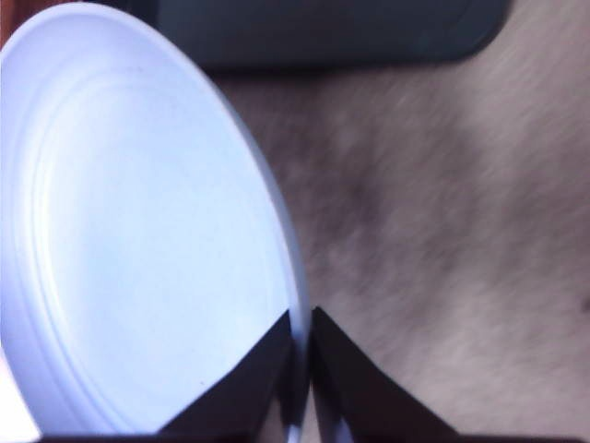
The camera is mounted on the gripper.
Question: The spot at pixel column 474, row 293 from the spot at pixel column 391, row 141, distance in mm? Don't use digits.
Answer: seventy-two millimetres

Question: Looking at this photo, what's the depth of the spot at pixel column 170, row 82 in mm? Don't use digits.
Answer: one hundred thirty-one millimetres

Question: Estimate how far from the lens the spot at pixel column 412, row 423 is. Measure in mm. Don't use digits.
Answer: sixty-eight millimetres

